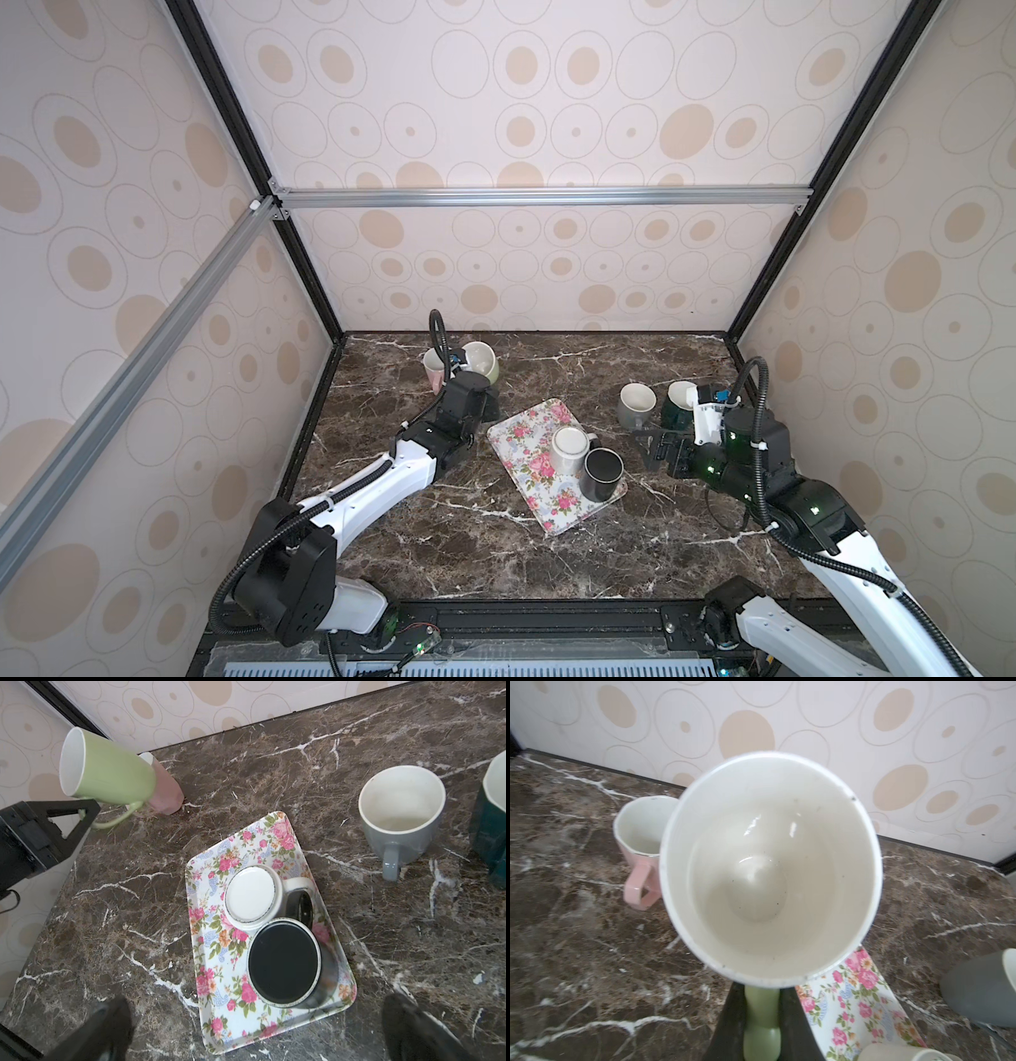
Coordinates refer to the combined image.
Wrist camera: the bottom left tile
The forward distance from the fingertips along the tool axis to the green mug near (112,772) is 30.1 cm.
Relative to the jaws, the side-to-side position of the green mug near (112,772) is 19.3 cm to the left.
